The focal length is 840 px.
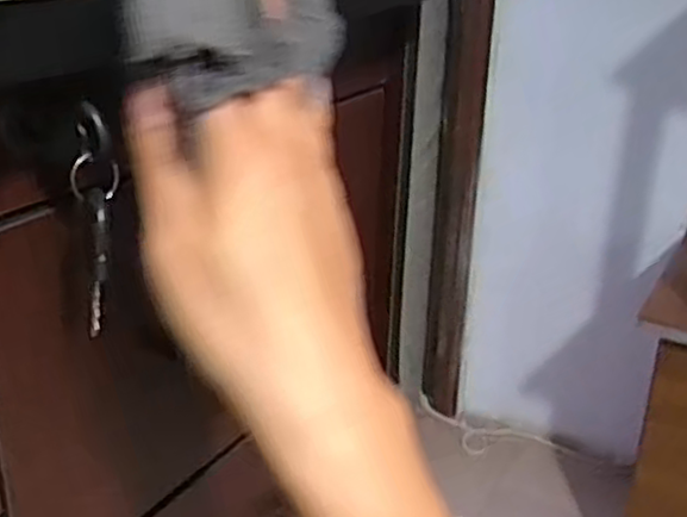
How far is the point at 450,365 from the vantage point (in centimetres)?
254.8

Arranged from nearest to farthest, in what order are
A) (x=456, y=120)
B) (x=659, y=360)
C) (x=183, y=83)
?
(x=183, y=83)
(x=659, y=360)
(x=456, y=120)

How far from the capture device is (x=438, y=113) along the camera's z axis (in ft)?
7.78

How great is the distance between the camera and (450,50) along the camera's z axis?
89.37 inches

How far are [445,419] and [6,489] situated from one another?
232.9 centimetres

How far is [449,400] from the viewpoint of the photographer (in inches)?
101.48

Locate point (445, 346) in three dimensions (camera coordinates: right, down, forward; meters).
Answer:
(0.312, 0.267, 2.555)

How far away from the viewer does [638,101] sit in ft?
6.88

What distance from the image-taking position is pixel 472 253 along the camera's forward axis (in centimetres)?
245.4

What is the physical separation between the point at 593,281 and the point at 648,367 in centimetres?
50.5

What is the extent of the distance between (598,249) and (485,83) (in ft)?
1.78

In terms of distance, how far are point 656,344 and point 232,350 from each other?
66.30 inches

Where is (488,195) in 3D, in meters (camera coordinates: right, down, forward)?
(0.414, -0.178, 2.387)

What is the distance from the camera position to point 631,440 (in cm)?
190.9

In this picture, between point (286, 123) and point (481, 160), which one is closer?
point (286, 123)

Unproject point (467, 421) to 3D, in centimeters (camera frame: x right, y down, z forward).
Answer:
(37.9, 49.7, 256.6)

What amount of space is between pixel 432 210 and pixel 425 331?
15.06 inches

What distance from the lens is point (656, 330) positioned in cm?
176.1

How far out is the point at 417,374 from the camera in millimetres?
2550

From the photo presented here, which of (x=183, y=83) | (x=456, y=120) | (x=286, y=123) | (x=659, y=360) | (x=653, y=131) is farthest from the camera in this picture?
(x=456, y=120)

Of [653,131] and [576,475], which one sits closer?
[653,131]

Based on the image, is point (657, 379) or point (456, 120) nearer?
point (657, 379)

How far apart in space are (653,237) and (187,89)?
7.022 feet
